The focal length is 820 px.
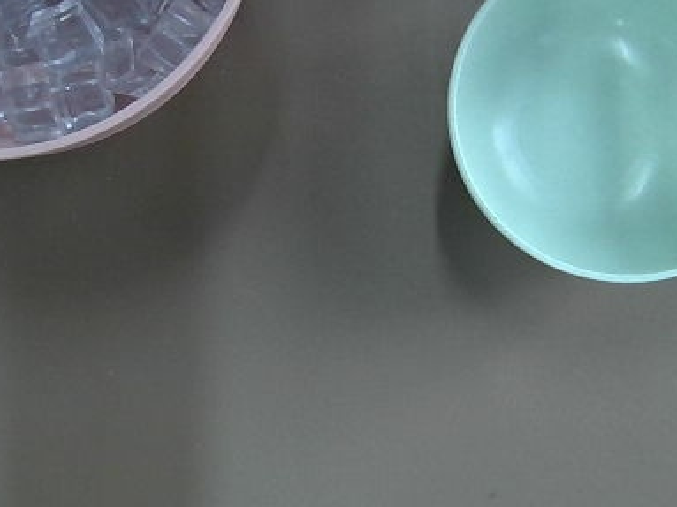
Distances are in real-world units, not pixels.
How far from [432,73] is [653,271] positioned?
12.8 centimetres

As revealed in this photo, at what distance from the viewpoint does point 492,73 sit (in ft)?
1.133

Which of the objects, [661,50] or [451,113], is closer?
[451,113]

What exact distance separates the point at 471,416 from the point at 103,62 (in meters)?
0.215

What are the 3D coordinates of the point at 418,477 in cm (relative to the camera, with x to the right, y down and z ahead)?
(3.5, 9.9, 36.3)

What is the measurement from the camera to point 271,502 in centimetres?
36.0

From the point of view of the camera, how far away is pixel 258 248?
1.197ft

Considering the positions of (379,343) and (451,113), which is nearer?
(451,113)

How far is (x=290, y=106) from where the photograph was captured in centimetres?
36.8

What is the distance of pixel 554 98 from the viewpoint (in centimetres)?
36.3

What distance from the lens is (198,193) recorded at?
0.365m

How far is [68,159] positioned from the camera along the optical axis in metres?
0.363

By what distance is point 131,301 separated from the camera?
0.362 metres

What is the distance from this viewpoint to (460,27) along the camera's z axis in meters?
0.373

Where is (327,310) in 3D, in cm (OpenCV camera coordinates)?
(-0.5, 2.5, 36.5)

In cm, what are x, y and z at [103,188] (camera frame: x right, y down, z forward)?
(-10.6, -3.0, 36.3)

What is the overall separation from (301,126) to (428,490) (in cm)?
17.1

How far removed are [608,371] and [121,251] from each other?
22.3 centimetres

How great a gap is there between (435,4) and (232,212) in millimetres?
132

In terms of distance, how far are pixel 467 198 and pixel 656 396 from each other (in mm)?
120
